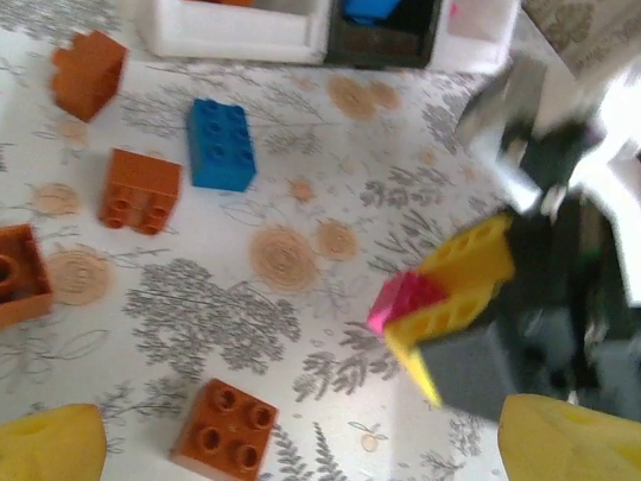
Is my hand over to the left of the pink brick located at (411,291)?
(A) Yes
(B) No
A

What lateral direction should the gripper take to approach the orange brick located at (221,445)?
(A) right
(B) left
B

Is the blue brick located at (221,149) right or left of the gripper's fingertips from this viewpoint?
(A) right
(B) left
B

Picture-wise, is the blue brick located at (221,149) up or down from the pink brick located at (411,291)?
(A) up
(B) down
A

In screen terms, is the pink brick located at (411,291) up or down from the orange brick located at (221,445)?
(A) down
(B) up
B

